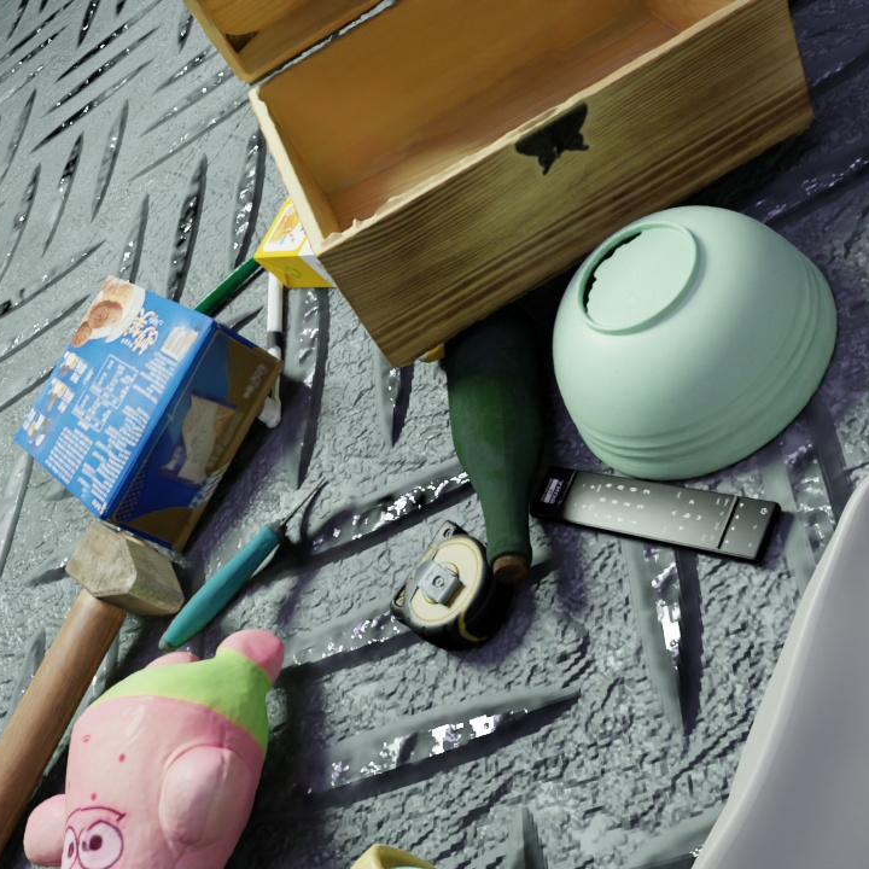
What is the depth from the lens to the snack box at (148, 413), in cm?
82.8
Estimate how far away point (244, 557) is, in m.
0.685
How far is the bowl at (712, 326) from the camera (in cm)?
56.3
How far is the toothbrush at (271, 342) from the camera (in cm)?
84.3
